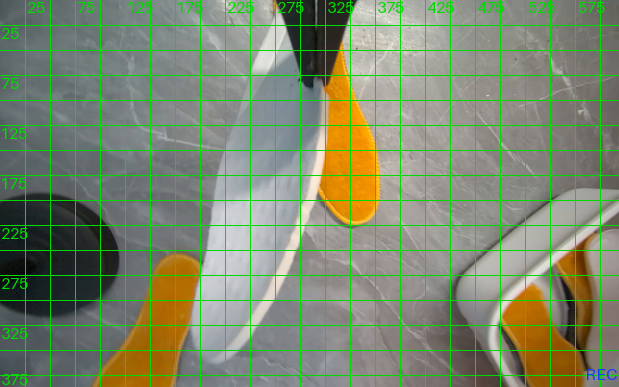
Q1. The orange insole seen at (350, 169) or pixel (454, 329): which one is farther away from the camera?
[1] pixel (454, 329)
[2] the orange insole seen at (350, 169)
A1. [1] pixel (454, 329)

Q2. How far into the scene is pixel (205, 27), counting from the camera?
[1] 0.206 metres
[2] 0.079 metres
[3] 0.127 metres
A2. [1] 0.206 metres

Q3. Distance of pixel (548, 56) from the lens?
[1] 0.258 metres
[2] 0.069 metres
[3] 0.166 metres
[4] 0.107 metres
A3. [1] 0.258 metres

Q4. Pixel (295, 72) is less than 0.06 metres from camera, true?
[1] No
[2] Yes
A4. [1] No

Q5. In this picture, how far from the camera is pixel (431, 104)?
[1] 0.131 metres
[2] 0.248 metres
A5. [2] 0.248 metres

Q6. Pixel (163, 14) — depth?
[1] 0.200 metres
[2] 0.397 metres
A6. [1] 0.200 metres

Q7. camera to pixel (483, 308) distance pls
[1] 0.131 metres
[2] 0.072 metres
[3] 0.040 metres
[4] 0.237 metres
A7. [4] 0.237 metres

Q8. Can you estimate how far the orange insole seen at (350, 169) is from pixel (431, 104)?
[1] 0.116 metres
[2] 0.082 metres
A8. [1] 0.116 metres

